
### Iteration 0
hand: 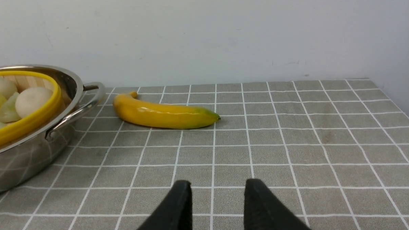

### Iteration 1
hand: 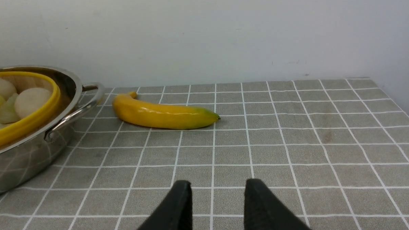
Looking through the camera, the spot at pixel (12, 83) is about 48.2 cm away.
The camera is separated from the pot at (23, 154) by 34.9 cm.
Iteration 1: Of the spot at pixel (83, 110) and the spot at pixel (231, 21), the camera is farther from the spot at pixel (231, 21).
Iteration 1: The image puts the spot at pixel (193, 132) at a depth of 45.1 cm.
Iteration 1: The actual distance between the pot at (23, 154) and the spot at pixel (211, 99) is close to 29.1 cm.
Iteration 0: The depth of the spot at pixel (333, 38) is 54.1 cm.
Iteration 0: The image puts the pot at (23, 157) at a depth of 35.4 cm.
